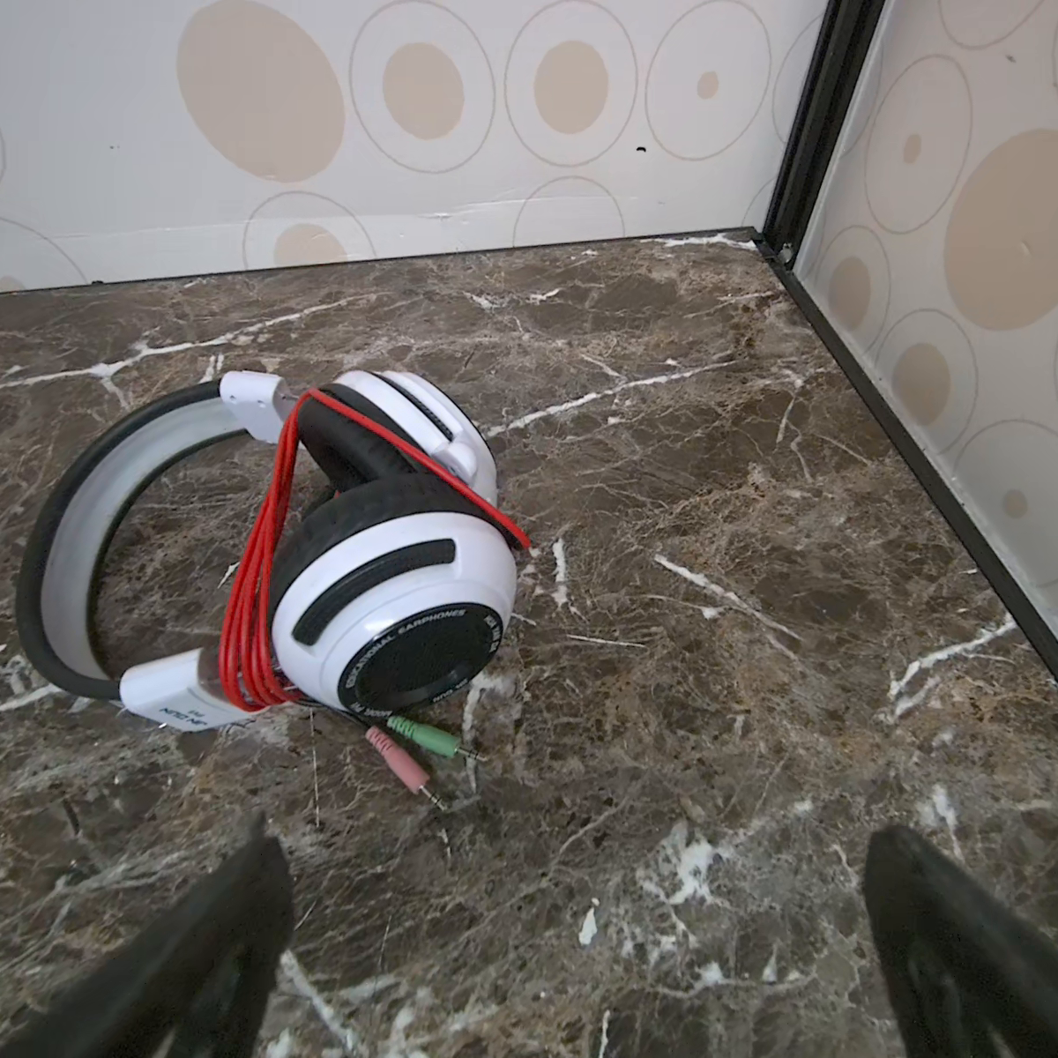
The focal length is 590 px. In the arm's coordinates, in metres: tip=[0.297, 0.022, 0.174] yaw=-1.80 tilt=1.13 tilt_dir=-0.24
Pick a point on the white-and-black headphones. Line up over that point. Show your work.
White-and-black headphones: pixel (334, 548)
Spot straight below the gripper: (568, 952)
Error right in the image ~ -0.083 m
Error up in the image ~ 0.104 m
Image right, in the arm's axes = (cos(yaw), sin(yaw)) = (cos(-1.80), sin(-1.80)) = (-0.227, -0.974)
Image up, in the arm's axes = (-sin(yaw), cos(yaw)) = (0.974, -0.227)
Move = error right * image right + error up * image up = -0.083 * (-0.227, -0.974) + 0.104 * (0.974, -0.227) = (0.120, 0.057) m
New position = tip + move = (0.297, 0.022) + (0.120, 0.057) = (0.417, 0.079) m
Distance to move = sqrt(0.120**2 + 0.057**2) = 0.133 m
Lined up to begin with (within 0.02 m)? 0.133 >= 0.02, so no
